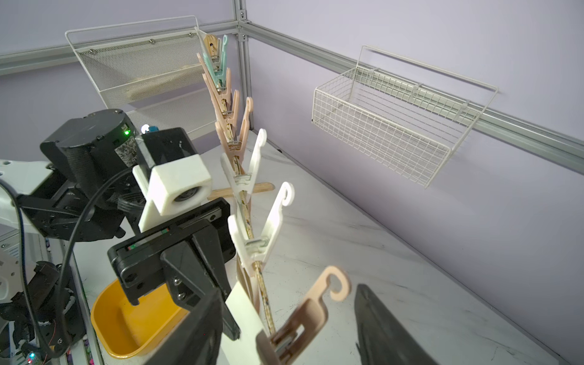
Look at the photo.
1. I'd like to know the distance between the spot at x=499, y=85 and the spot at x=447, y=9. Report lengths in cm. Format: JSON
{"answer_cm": 14.9}
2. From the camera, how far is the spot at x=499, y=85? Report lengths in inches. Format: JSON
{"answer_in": 14.3}
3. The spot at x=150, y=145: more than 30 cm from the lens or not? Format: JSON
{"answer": false}
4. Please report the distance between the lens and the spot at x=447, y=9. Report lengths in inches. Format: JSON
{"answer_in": 14.3}
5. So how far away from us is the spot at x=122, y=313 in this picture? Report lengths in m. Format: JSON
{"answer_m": 0.486}
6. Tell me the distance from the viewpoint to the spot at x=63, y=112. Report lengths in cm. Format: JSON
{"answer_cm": 52.5}
